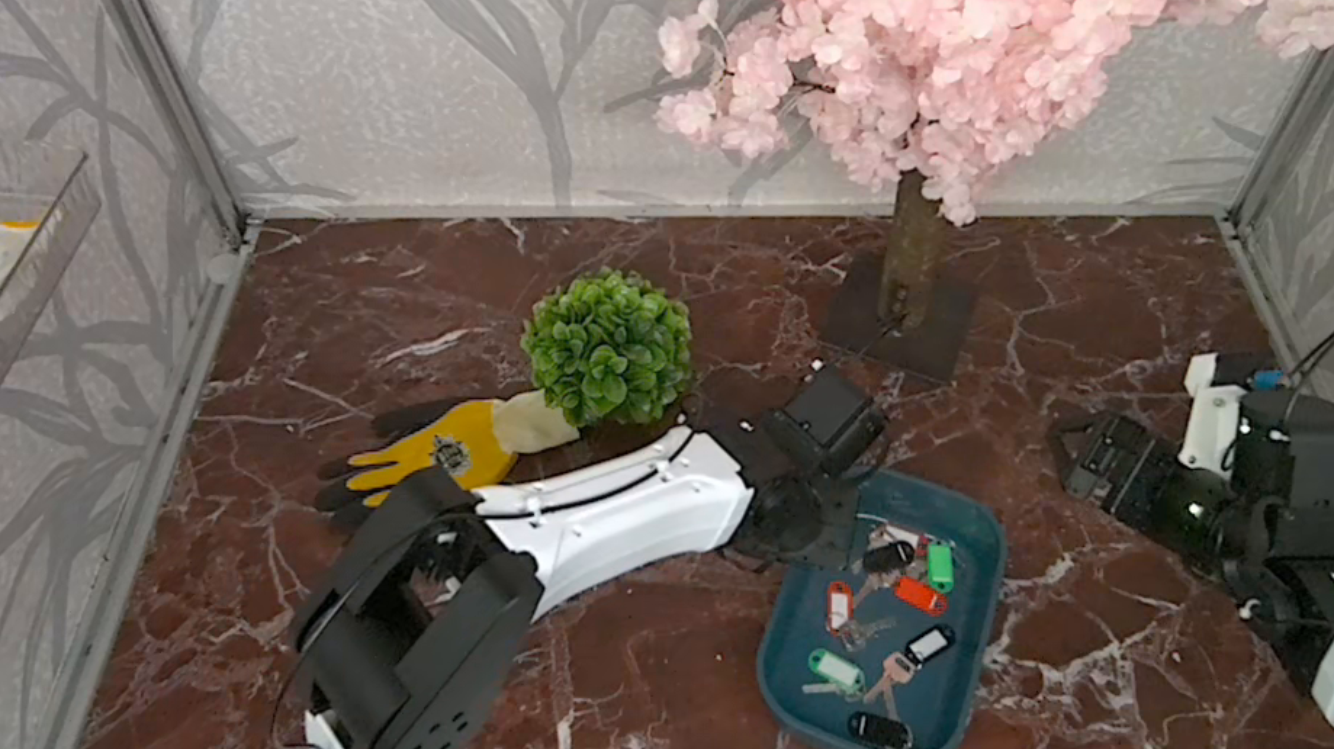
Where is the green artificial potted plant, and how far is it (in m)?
(610, 346), 0.935 m
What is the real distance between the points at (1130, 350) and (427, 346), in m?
0.733
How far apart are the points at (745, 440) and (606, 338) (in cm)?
29.3
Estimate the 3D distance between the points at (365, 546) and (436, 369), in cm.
58.7
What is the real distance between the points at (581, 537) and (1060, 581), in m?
0.574
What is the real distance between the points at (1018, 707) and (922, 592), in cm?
11.9
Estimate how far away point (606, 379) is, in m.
0.947
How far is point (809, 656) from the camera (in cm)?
89.7
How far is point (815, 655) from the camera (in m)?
0.898
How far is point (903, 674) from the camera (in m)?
0.887
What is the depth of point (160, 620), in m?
0.927
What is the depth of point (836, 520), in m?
0.822
